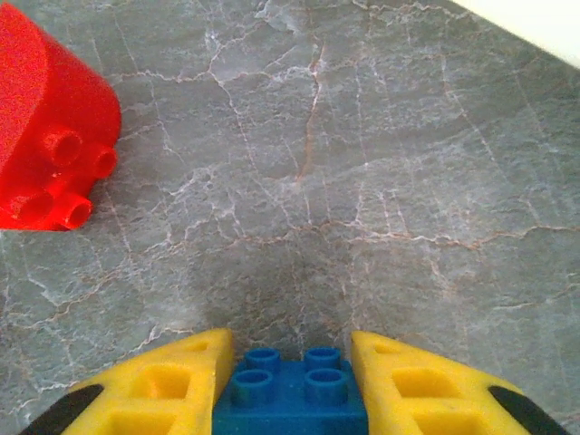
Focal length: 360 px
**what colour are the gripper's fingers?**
yellow, with black near the edges

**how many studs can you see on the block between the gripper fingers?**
four studs

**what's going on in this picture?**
a gripper is holding a toy building block above a veined stone-look surface, with another rounded toy block off to the left.

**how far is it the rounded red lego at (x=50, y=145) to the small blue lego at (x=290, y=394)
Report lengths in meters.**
0.078 m

